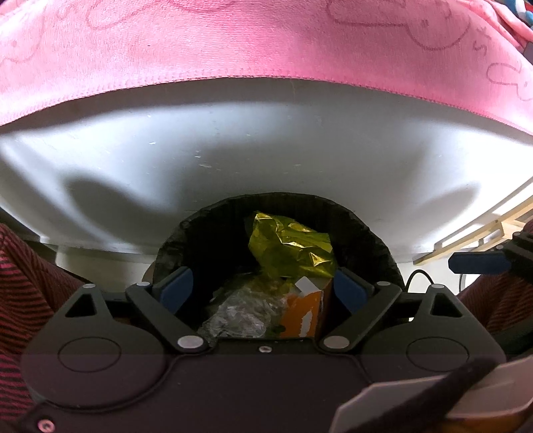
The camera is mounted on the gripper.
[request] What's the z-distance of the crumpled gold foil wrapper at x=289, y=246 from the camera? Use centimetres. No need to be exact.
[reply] Maybe 30 cm.
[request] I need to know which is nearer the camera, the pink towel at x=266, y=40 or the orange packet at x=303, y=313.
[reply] Closer: the pink towel
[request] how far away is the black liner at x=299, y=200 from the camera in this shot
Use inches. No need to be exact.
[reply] It's 12 in away.
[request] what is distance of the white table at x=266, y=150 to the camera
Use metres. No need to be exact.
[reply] The white table at x=266, y=150 sits about 0.28 m away.
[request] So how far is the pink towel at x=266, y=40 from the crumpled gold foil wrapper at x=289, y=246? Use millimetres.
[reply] I'd say 235 mm.
